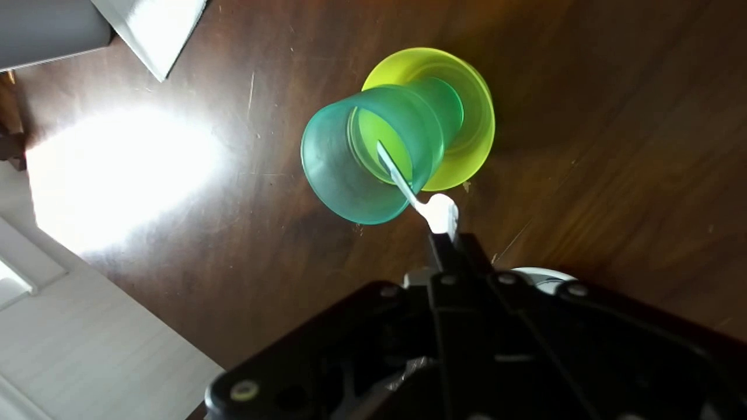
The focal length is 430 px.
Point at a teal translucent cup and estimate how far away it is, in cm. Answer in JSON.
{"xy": [408, 115], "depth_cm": 29.1}
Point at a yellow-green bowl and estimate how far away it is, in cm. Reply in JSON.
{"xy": [413, 63], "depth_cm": 36.4}
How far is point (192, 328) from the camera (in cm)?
82.4
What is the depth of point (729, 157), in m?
0.317
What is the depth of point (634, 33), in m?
0.307
